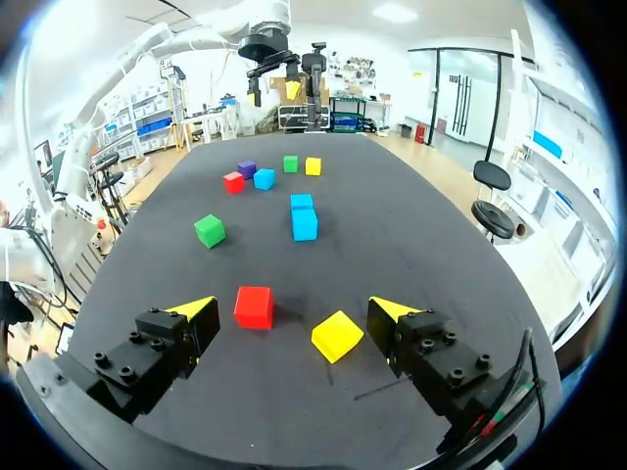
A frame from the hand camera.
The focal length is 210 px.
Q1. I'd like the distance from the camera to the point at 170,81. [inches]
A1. 107.7 inches

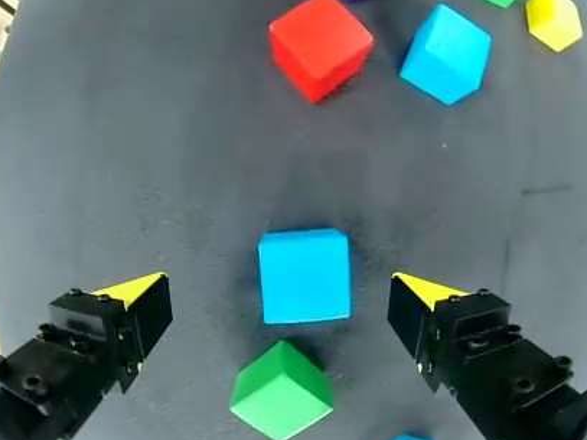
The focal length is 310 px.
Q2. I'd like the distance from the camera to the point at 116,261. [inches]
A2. 5.2 inches

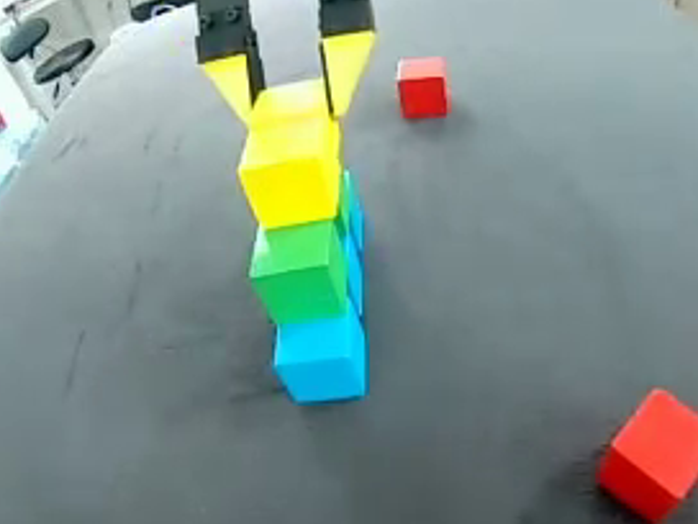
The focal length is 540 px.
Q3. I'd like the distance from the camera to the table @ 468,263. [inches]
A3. 10.1 inches

